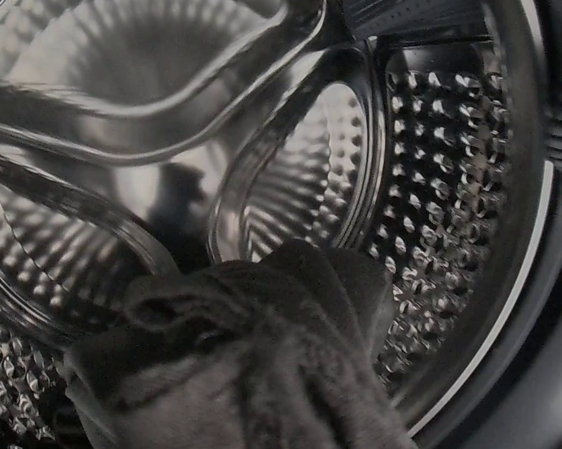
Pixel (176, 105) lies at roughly 20.4 cm from the camera.
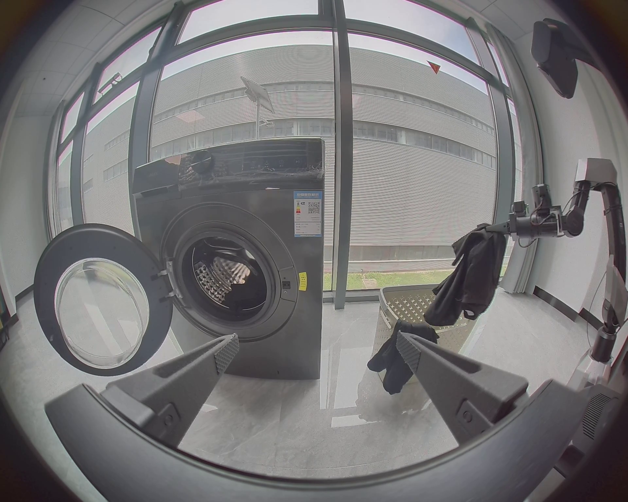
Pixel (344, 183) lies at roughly 85.9 cm from the camera.
